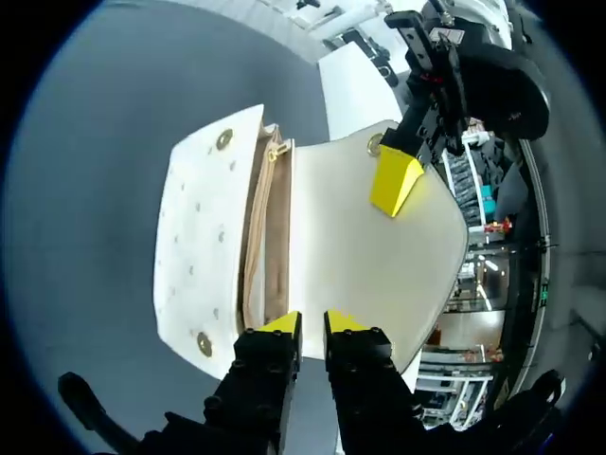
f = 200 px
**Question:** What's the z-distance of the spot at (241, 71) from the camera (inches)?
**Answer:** 10.3 in.

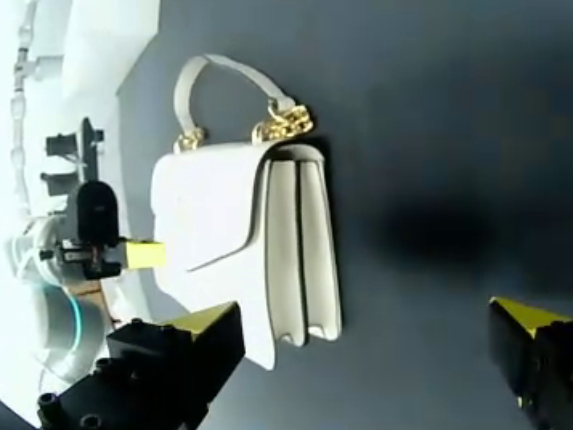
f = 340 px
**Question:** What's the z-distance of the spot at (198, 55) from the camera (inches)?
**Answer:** 12.9 in.

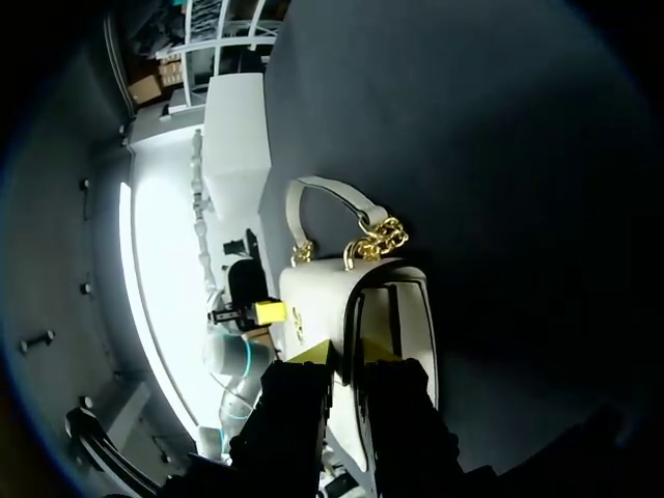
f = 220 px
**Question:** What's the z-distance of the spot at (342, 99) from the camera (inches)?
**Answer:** 5.7 in.

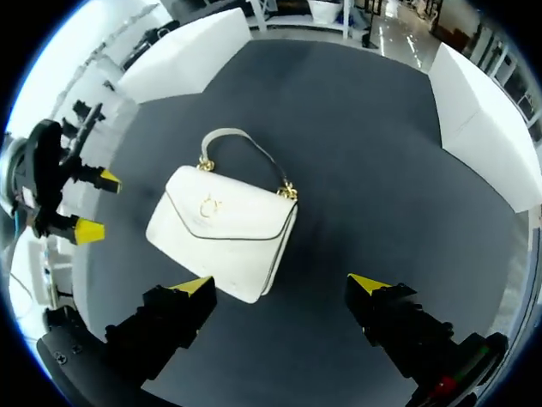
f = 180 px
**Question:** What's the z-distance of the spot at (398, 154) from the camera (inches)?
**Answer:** 9.5 in.

